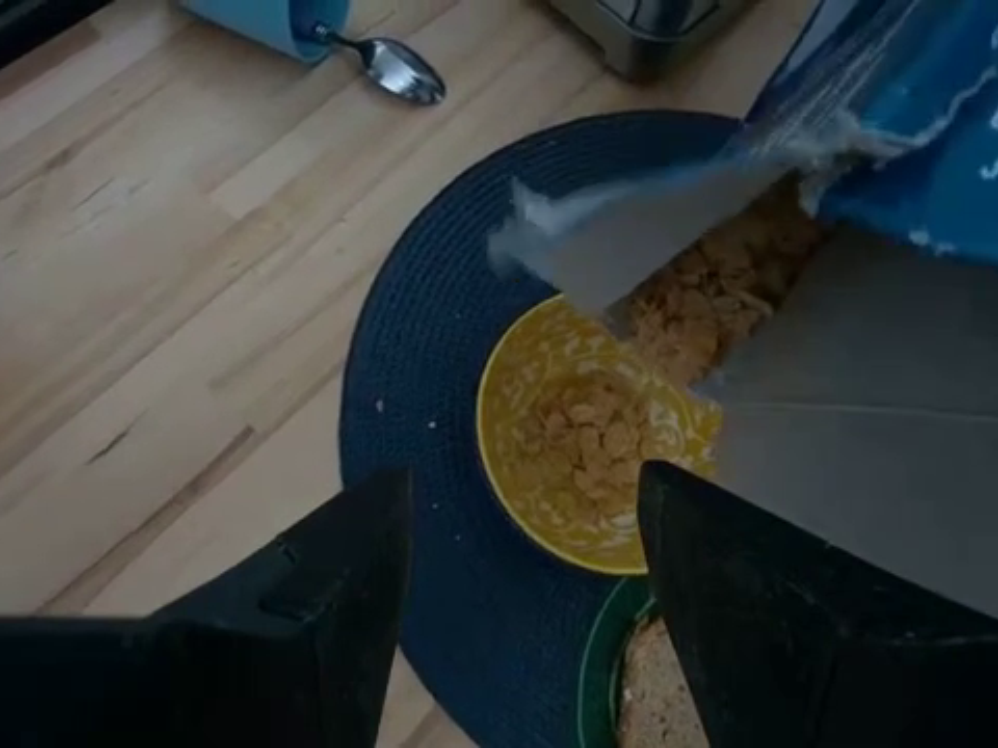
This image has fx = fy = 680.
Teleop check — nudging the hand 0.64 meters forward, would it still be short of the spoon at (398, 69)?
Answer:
Nope.
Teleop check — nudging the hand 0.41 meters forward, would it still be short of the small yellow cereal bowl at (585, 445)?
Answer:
Nope.
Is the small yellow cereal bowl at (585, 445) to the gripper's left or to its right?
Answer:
Right.
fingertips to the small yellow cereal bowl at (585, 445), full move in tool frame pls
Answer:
0.041 meters to the right, then 0.080 meters down, then 0.188 meters forward.
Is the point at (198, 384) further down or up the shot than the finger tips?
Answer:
Up.
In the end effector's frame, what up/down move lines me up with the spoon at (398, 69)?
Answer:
0.092 meters up.
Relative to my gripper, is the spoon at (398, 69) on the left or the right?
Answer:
Left.
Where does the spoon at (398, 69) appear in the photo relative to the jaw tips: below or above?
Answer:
Above.
